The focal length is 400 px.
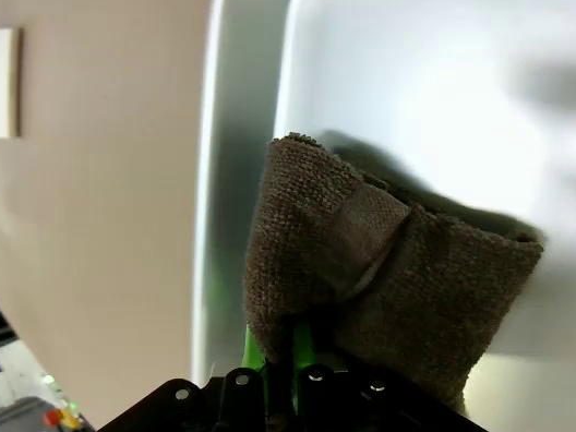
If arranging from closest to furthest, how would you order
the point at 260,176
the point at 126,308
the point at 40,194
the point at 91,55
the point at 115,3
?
1. the point at 260,176
2. the point at 115,3
3. the point at 91,55
4. the point at 126,308
5. the point at 40,194

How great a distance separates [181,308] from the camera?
0.710 feet

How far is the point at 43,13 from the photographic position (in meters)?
0.251

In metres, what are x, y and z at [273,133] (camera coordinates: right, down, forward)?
(-0.006, -0.032, 0.152)

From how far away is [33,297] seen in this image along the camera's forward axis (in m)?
0.386

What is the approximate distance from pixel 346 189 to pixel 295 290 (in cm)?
3.7

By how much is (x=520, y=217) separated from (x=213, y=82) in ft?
0.370

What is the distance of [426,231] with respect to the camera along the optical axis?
0.120 m

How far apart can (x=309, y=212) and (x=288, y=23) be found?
0.236 feet

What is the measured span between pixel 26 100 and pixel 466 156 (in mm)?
349

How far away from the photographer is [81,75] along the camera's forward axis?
230 millimetres

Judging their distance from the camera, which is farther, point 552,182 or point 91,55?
point 91,55

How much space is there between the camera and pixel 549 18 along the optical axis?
0.091 metres

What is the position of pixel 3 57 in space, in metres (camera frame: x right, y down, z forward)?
(-0.255, -0.145, 0.274)

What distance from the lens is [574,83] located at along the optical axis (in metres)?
0.092

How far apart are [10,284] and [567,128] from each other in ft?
1.927

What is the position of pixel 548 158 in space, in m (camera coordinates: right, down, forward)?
(0.079, -0.017, 0.102)

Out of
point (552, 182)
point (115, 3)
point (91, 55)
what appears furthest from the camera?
point (91, 55)

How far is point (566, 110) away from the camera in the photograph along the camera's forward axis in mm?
96

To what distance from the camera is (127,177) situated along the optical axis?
0.220 meters

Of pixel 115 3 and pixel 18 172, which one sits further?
pixel 18 172

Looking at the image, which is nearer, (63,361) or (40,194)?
(40,194)

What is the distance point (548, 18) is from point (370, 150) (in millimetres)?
76
